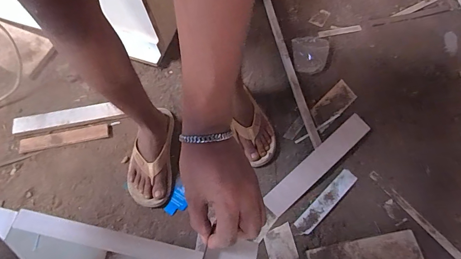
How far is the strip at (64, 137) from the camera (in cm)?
88.8
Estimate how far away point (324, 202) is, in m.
0.79
